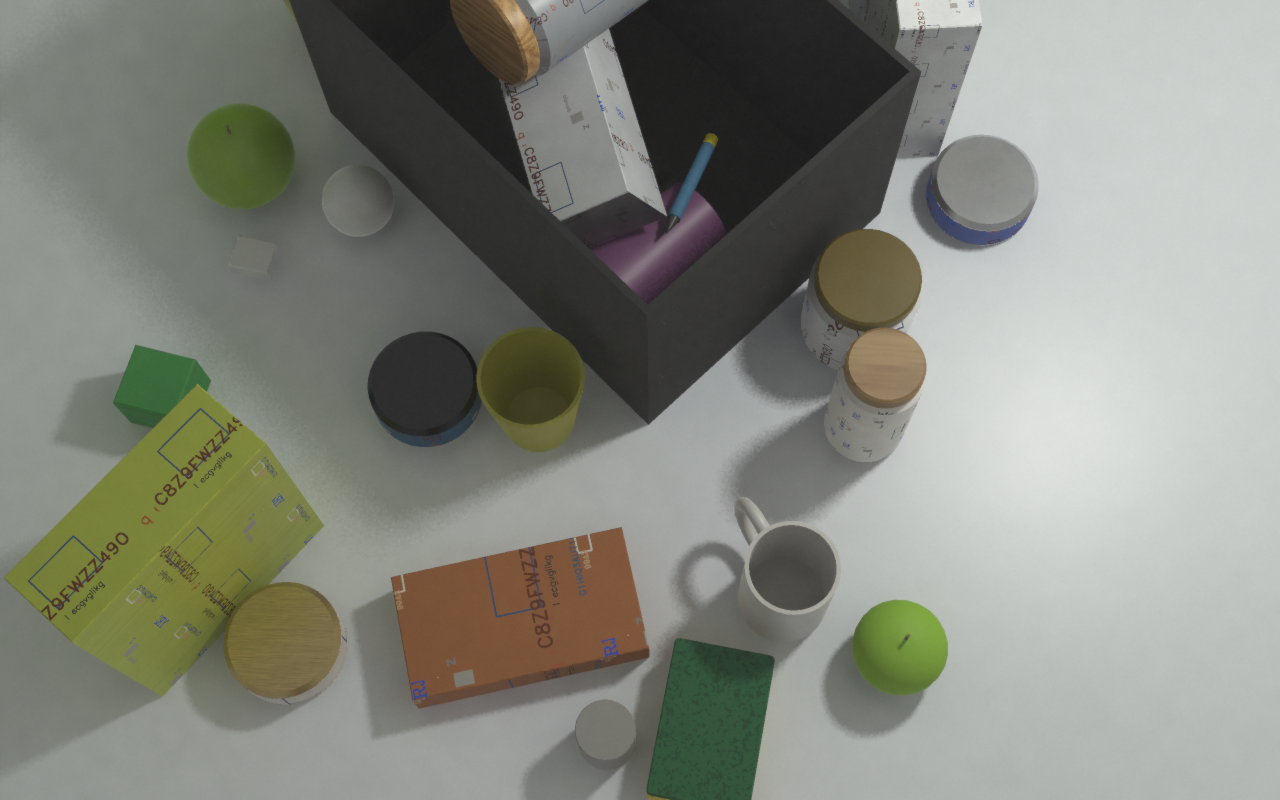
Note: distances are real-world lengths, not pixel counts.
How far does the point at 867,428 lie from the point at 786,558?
0.402ft

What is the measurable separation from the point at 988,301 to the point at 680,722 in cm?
41.9

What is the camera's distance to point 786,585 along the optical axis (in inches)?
48.72

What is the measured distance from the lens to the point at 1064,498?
4.142 ft

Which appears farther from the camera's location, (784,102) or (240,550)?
(784,102)

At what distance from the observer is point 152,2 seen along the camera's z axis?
1.415m

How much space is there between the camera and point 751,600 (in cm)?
116.3

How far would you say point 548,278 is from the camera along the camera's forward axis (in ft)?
3.959

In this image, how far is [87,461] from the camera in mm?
1278

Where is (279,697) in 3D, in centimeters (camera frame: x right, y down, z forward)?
(-25.7, 21.2, 118.5)

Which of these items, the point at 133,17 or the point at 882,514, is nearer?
the point at 882,514

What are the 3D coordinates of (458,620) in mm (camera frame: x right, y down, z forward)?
(-131, 159, 1198)

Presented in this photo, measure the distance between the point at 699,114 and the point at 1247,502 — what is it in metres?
0.529

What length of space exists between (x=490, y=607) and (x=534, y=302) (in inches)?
9.64

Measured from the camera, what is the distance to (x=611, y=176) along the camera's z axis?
1167 mm

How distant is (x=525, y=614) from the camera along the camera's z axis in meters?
1.199

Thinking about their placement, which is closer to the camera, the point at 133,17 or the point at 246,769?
the point at 246,769
